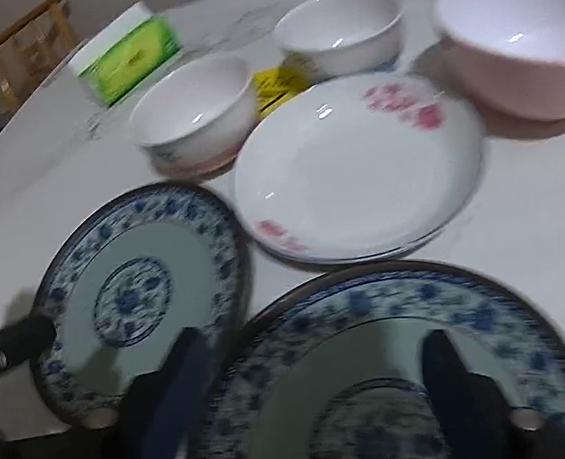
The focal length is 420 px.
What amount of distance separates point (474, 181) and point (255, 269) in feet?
0.485

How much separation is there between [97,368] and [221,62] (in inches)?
10.56

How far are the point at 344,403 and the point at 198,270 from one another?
0.135 m

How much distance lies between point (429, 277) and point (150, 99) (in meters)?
0.280

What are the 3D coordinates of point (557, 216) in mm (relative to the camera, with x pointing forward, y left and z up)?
(219, -168, 7)

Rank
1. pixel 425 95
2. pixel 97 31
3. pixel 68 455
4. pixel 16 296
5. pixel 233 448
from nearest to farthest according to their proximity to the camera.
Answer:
pixel 68 455, pixel 233 448, pixel 425 95, pixel 16 296, pixel 97 31

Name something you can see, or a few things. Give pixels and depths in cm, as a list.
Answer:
- pink bowl [537, 45]: 28.5 cm
- yellow paper [279, 86]: 39.8 cm
- green tissue pack [131, 55]: 49.6 cm

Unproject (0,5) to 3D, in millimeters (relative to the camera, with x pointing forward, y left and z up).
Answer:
(1340, 1250, 952)

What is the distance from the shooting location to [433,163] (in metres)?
0.269

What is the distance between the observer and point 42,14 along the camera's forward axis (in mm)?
1261

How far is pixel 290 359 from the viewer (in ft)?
0.719

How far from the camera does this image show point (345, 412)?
7.72 inches

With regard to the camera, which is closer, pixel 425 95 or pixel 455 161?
pixel 455 161

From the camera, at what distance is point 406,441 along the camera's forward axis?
0.177 metres

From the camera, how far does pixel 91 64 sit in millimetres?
488

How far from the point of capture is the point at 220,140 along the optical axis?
303mm

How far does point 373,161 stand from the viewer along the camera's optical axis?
11.42 inches

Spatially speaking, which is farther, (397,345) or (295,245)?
(295,245)
